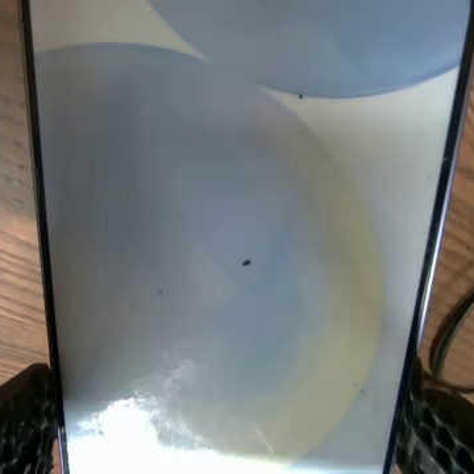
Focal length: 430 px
[request] If the end effector wanted to touch the phone at pixel (x=248, y=120), how should it shift along each of its own axes? Tell me briefly.
[reply] That's 0.3 centimeters to the right, 5.8 centimeters up and 0.5 centimeters forward.
